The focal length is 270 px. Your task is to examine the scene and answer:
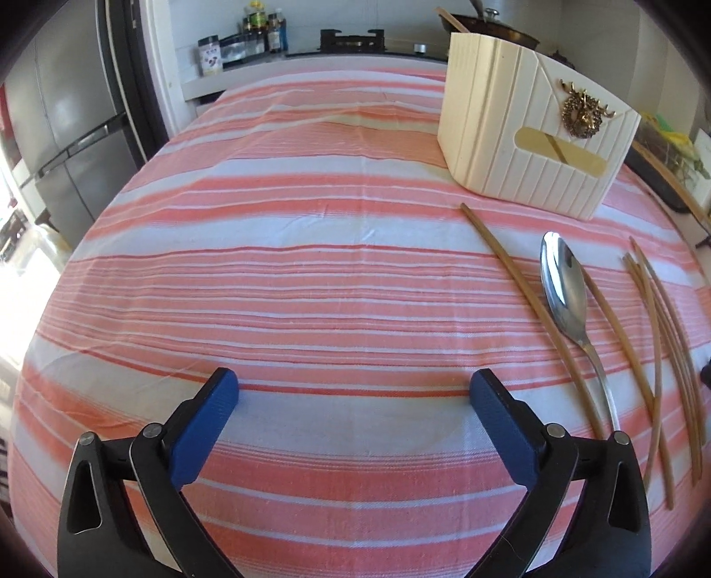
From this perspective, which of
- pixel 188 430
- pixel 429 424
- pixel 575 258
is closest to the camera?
pixel 188 430

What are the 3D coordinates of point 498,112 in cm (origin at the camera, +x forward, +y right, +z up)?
(13.4, 9.7, 12.1)

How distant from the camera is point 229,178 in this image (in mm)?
199

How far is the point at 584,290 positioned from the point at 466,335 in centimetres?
8.6

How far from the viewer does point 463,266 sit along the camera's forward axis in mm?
145

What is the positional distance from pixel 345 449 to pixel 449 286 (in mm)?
94

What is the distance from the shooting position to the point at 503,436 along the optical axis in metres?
0.073

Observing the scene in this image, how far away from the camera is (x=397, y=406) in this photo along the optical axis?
10.4cm

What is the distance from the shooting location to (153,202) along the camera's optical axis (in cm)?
19.1

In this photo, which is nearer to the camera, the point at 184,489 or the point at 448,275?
the point at 184,489

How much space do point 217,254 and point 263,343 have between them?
0.070 metres

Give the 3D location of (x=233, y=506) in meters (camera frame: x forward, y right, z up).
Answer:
(0.076, -0.047, -0.084)

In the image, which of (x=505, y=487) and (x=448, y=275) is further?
(x=448, y=275)

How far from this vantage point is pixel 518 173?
16.6 centimetres

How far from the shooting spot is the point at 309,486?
3.33 inches

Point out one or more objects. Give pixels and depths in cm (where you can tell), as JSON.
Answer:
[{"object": "cream ribbed utensil holder", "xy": [525, 133], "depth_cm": 13.9}, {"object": "fridge", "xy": [66, 133]}, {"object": "steel spoon", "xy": [567, 293], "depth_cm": 12.0}, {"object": "striped tablecloth", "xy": [289, 276], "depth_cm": 14.2}]

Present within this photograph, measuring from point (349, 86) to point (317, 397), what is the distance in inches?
19.46

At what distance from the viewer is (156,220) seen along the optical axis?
175 mm
